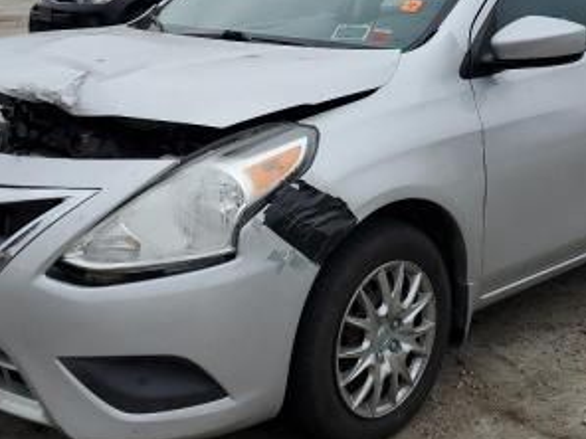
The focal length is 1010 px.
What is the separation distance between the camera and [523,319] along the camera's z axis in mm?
4162

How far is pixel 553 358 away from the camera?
381 centimetres

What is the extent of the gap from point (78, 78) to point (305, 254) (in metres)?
0.94

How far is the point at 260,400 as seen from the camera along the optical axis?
280 centimetres

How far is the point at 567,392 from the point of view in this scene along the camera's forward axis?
11.7 ft

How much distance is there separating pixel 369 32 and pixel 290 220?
1026 mm

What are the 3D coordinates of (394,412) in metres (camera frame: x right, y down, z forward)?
(0.32, 0.59, 3.16)

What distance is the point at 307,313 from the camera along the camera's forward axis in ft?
9.28

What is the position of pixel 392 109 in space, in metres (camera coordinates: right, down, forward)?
(0.30, -0.33, 3.03)

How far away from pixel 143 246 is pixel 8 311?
396 millimetres

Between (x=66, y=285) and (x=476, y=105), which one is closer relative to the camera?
(x=66, y=285)

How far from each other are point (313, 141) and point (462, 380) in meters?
1.26

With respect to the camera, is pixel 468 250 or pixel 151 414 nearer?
pixel 151 414

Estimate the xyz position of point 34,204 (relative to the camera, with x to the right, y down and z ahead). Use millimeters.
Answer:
(-706, -42, 2791)

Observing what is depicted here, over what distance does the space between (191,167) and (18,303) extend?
566 millimetres

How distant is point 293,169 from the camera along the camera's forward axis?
9.01 feet

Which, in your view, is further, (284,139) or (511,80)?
(511,80)

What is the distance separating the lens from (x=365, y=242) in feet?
9.54

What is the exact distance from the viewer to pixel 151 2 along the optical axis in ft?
39.8

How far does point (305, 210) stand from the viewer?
107 inches

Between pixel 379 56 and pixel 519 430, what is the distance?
129 centimetres
